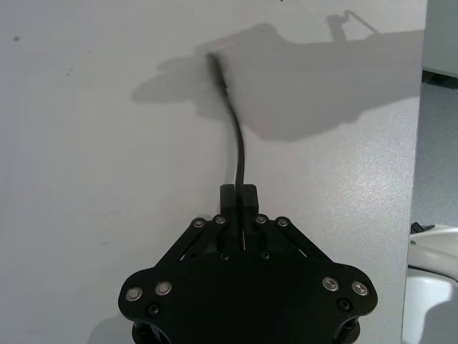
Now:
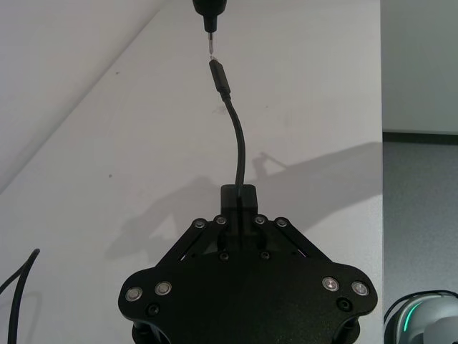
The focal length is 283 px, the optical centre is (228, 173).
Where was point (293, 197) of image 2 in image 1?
[305, 99]
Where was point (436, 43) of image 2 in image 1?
out of view
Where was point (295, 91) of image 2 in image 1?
out of view
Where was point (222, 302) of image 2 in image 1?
on the gripper
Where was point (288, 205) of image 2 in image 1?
[298, 108]
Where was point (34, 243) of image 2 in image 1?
out of view
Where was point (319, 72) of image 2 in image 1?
out of view
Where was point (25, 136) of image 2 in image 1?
out of view
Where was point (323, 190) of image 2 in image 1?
[346, 95]
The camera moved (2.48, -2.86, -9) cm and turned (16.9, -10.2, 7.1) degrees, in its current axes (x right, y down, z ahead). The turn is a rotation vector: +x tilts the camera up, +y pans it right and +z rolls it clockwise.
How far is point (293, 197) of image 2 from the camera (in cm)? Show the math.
Match in image 1: (305, 99)
Lens distortion: small
With the camera's turn undone = (305, 99) rotated by (-16.9, 10.2, -7.1) degrees = (353, 170)
Shift in x = 353 − 293 = 60 px
Pixels from centre = 353 − 228 = 125 px
Depth = (focal length × move right − pixels from centre × move ahead) ÷ shift = (283 × 2.48 − 125 × (-9)) ÷ 60 = (701.84 − (-1125)) ÷ 60 = 1826.84 ÷ 60 = 30.4 cm
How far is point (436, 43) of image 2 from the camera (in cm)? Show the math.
Match in image 1: out of view, so can't triangulate
Depth by eye ≈ 82.8 cm
